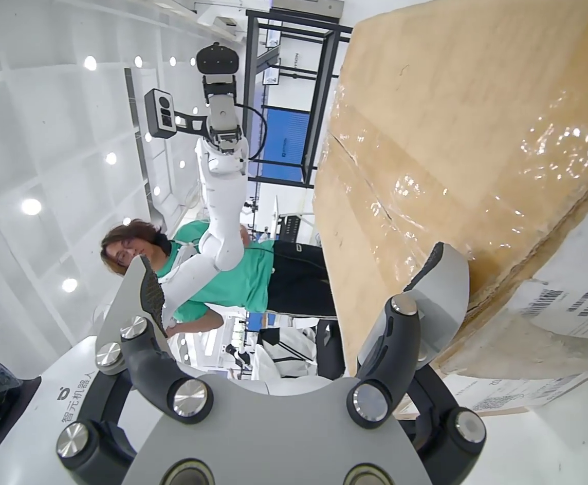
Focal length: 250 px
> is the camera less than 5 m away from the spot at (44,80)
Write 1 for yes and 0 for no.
1
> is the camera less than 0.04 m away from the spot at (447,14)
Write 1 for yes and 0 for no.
0
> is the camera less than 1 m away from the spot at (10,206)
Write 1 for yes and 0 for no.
0
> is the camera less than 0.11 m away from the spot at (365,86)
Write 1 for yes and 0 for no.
0
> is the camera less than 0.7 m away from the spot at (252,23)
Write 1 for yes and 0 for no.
0
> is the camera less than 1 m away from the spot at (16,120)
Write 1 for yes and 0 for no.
0
